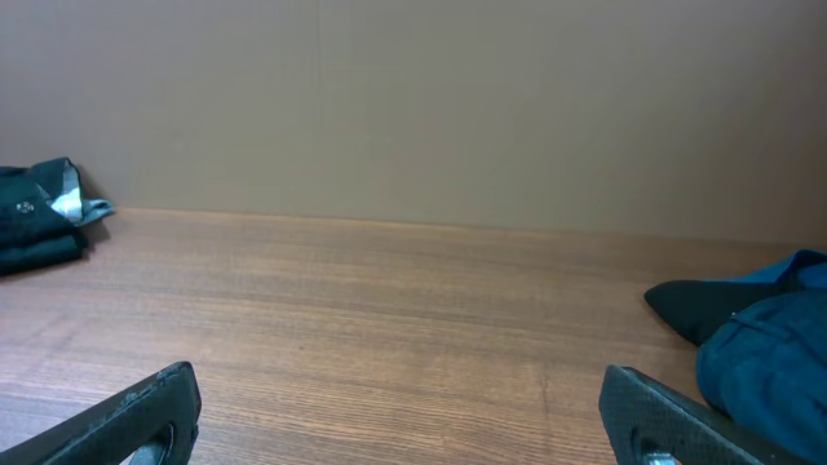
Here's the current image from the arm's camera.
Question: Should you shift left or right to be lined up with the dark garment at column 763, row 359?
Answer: right

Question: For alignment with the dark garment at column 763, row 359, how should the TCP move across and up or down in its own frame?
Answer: right by 0.249 metres; down by 0.133 metres

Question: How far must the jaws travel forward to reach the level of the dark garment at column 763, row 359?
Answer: about 0.159 metres

